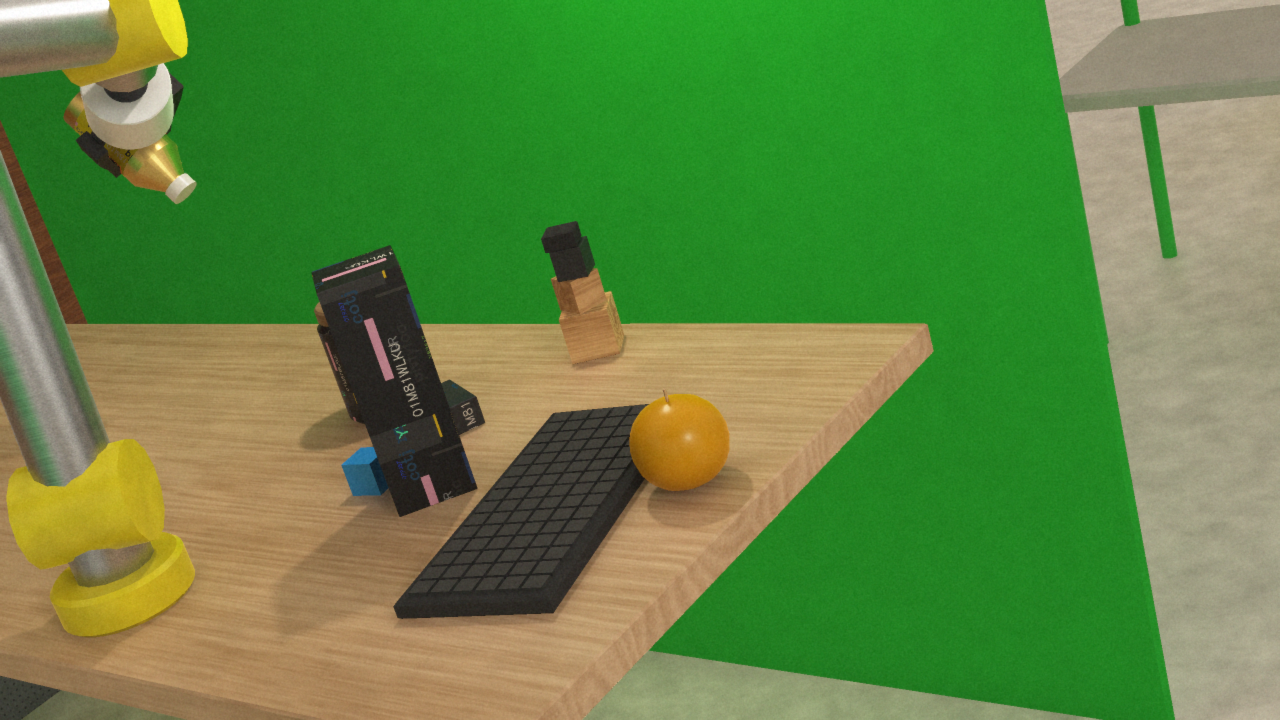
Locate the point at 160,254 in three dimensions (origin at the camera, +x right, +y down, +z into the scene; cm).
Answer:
(-75.6, -16.6, 259.0)

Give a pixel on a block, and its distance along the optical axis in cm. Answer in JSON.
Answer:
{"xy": [561, 237], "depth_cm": 153.4}

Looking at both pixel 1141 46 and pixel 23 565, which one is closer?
pixel 23 565

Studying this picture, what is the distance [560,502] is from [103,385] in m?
0.874

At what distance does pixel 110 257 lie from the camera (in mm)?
2672

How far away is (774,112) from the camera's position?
181.3 centimetres

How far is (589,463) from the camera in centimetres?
132.0

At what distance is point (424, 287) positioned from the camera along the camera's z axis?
2273mm

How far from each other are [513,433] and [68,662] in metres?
0.415

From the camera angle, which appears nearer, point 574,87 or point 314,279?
point 314,279

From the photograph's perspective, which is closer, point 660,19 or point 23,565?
point 23,565

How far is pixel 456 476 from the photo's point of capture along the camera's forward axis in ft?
4.478

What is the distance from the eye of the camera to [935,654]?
204.9 cm

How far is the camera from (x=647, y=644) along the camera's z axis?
3.685 feet

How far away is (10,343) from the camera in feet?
4.121

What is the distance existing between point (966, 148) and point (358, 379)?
720 mm

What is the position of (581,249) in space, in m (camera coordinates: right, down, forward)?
(-0.055, -0.104, 1.539)

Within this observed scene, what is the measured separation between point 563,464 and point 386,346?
17.1 centimetres
